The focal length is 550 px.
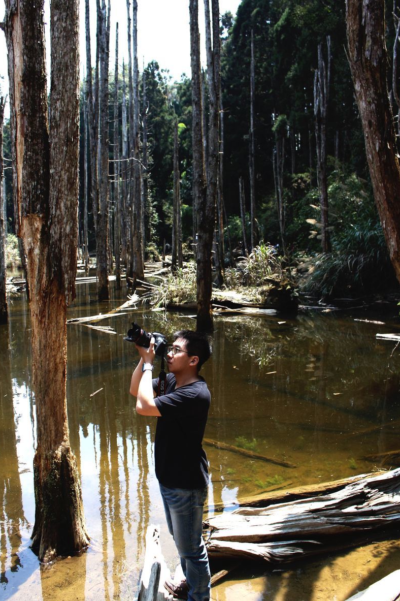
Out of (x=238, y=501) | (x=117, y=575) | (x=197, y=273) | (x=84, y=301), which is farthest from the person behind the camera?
(x=84, y=301)

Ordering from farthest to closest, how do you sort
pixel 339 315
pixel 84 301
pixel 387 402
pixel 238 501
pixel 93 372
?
pixel 84 301 > pixel 339 315 > pixel 93 372 > pixel 387 402 > pixel 238 501

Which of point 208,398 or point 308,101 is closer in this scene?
point 208,398

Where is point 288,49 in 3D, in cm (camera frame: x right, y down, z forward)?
(422, -1205, 2610)

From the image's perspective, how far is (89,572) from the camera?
3403 mm

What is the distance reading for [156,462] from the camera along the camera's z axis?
2.75 m

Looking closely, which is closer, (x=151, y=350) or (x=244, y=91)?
(x=151, y=350)

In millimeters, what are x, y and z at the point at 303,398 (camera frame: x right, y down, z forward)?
(1309, 1229, 6929)

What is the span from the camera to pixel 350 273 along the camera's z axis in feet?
48.7

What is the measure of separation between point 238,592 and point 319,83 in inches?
626

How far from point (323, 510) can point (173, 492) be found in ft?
4.60

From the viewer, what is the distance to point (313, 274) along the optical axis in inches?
620

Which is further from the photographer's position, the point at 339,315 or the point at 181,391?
the point at 339,315

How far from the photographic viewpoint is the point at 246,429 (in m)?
5.86

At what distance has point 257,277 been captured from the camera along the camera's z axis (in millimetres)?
14843

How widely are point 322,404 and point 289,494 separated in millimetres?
2826

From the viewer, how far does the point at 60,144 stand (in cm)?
342

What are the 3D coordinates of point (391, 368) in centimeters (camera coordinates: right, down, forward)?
(287, 101, 826)

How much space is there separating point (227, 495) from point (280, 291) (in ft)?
30.4

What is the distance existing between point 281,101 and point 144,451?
24867mm

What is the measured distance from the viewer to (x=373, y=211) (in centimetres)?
1558

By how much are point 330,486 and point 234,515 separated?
0.82 metres

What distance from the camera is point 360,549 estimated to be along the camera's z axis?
342cm
